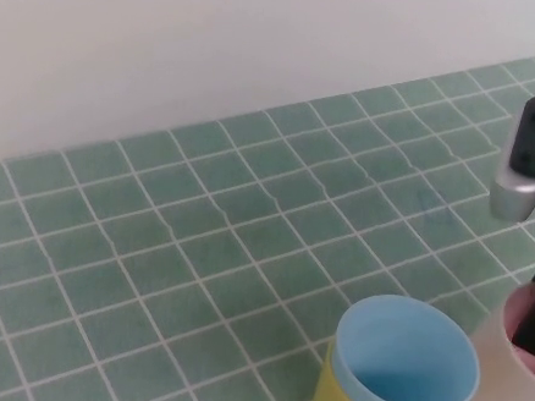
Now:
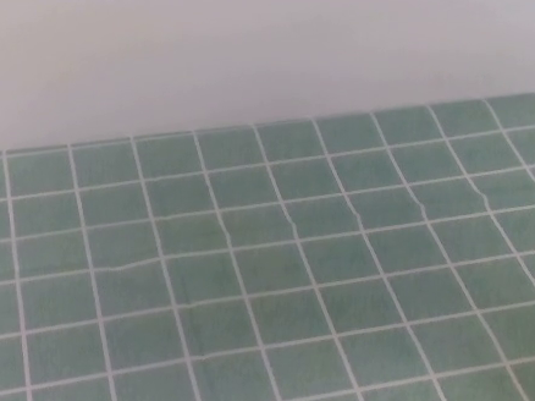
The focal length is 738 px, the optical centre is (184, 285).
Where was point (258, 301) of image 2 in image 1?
[19, 341]
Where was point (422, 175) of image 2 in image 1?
[167, 197]
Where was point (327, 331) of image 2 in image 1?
[90, 360]
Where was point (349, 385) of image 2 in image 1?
out of view
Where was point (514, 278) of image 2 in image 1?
[253, 285]
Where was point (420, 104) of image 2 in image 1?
[161, 130]
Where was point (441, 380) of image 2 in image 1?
[196, 391]
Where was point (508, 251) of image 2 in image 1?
[247, 261]
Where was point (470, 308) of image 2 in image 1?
[218, 319]
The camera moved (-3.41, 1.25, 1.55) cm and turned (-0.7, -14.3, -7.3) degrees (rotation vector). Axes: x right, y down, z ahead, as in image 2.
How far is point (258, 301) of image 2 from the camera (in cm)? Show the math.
In image 1: (19, 341)
Lens distortion: small
With the camera's turn undone = (19, 341) rotated by (0.7, 14.3, 7.3) degrees = (200, 321)
Parallax in x = 200 - 258 = -58 px
Pixels from centre = 200 - 184 = 16 px
Depth = (focal length * move right - pixels from centre * move ahead) / parallax = (738 * (-3.41) - 16 * 1.55) / (-58) = (-2516.58 - 24.8) / (-58) = -2541.38 / (-58) = 43.8 cm
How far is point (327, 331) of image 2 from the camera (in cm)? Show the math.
In image 1: (90, 360)
Lens distortion: small
With the camera's turn undone = (90, 360) rotated by (0.7, 14.3, 7.3) degrees = (266, 350)
Parallax in x = 266 - 327 = -61 px
Pixels from centre = 266 - 184 = 82 px
Depth = (focal length * move right - pixels from centre * move ahead) / parallax = (738 * (-3.41) - 82 * 1.55) / (-61) = (-2516.58 - 127.1) / (-61) = -2643.68 / (-61) = 43.3 cm
